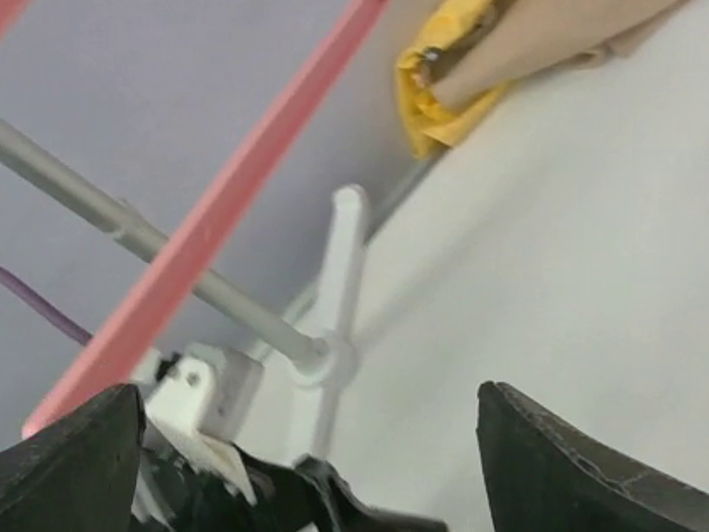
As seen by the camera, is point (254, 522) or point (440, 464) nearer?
point (254, 522)

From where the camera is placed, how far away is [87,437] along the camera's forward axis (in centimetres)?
10.9

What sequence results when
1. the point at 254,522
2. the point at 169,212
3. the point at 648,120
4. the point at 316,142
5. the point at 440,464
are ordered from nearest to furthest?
the point at 254,522 < the point at 440,464 < the point at 648,120 < the point at 169,212 < the point at 316,142

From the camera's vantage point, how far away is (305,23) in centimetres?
67.7

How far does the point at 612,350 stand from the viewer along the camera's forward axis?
0.54 meters

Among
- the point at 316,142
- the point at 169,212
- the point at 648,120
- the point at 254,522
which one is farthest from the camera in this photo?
the point at 316,142

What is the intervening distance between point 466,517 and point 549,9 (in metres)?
0.45

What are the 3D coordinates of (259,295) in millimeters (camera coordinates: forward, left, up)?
(788, 103, -33)

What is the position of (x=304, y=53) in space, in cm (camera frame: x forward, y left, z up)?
(68.7, 4.7, 19.3)

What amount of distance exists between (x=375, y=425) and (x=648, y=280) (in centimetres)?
24.0

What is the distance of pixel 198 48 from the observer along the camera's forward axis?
63.2cm

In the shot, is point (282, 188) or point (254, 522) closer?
point (254, 522)

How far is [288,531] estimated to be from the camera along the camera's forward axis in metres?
0.35

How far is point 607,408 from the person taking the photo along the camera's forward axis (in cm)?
51.9

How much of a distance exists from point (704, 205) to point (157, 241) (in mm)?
399

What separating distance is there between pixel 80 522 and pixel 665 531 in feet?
0.26

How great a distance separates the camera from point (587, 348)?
55.0 centimetres

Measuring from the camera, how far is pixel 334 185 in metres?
0.78

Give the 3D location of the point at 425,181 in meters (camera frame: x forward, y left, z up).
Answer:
(0.727, -0.067, 0.081)

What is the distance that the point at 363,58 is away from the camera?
736 millimetres

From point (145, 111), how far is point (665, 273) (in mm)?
435

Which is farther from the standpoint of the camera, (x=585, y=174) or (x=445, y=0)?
(x=445, y=0)

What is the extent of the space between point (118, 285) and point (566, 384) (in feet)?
1.34
